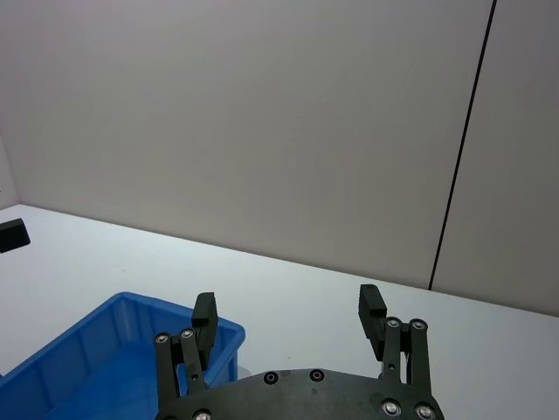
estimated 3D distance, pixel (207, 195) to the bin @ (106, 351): 33.2 cm.
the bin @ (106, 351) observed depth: 41.0 cm.
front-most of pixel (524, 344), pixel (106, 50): Pixel (524, 344).
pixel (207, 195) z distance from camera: 66.7 cm.
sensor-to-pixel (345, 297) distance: 54.4 cm.
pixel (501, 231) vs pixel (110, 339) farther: Pixel (501, 231).
